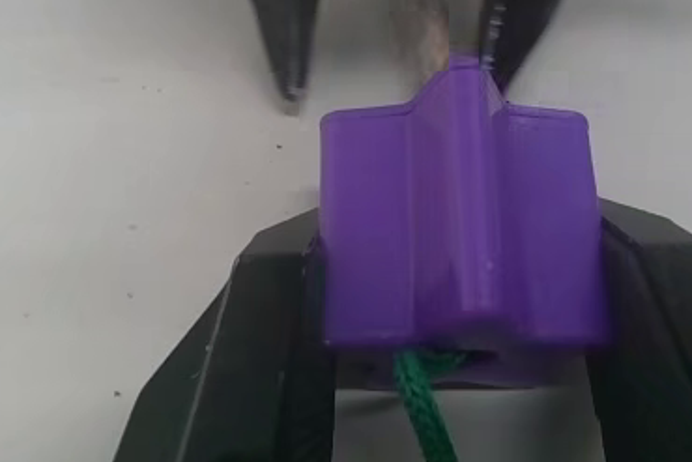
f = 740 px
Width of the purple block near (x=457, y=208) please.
31 millimeters.

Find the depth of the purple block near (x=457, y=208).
74 millimeters.

